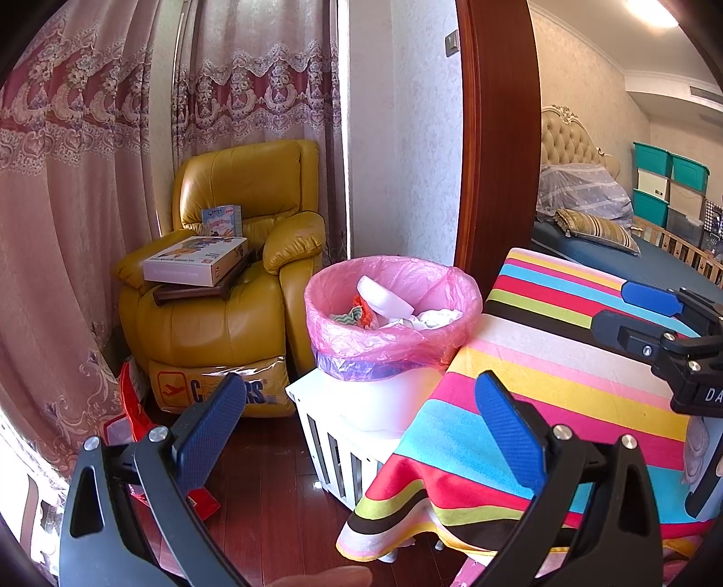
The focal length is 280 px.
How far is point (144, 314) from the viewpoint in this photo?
31.14 inches

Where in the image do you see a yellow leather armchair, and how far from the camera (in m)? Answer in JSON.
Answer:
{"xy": [235, 289], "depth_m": 0.892}

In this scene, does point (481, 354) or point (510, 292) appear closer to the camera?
point (481, 354)

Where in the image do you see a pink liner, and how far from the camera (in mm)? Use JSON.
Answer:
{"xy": [388, 347], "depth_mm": 266}

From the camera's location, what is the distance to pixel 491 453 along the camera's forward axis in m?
0.184

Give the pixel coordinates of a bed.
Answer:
(652, 268)

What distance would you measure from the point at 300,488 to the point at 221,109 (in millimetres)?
2008

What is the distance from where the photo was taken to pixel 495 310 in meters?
0.372

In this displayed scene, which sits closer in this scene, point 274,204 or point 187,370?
point 187,370

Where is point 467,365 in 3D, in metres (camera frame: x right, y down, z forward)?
(0.115, 0.075, 0.280)

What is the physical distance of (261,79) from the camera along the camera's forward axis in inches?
49.19

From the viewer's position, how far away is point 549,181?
141.7 centimetres

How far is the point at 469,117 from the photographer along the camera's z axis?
2.049 feet

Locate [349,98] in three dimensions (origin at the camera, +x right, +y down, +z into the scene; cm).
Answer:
(-5.8, -107.4, 122.6)

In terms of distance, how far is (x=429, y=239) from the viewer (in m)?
1.091

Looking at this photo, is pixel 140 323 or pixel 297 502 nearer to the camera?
pixel 297 502

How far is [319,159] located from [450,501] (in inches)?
66.14

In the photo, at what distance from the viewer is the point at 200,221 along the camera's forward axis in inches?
49.09

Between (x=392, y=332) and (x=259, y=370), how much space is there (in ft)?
2.405

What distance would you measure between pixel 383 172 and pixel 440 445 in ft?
4.878

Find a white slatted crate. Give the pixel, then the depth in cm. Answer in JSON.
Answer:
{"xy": [344, 447], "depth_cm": 44.2}
